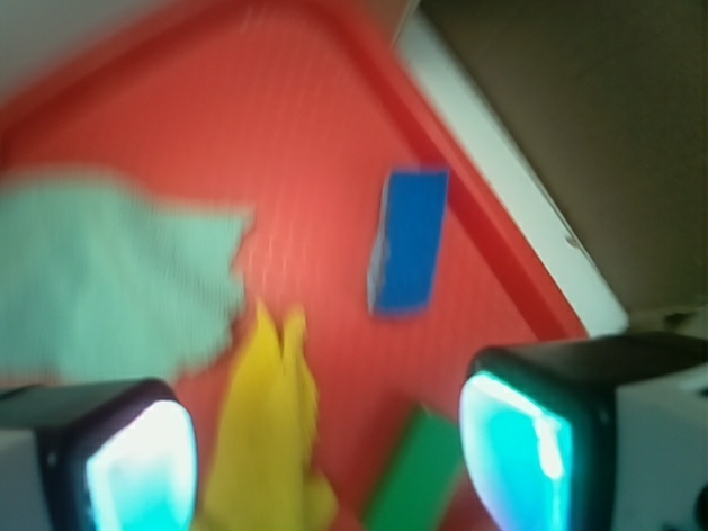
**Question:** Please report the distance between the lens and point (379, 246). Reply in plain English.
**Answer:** Point (379, 246) is at a depth of 18.2 cm.

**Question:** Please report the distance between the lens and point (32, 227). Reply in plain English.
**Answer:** Point (32, 227) is at a depth of 15.5 cm.

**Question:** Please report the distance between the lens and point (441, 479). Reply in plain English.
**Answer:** Point (441, 479) is at a depth of 16.7 cm.

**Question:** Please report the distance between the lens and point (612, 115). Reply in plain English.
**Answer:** Point (612, 115) is at a depth of 16.9 cm.

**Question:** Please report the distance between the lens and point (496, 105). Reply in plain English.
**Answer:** Point (496, 105) is at a depth of 21.5 cm.

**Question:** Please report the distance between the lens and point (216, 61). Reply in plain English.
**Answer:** Point (216, 61) is at a depth of 18.5 cm.

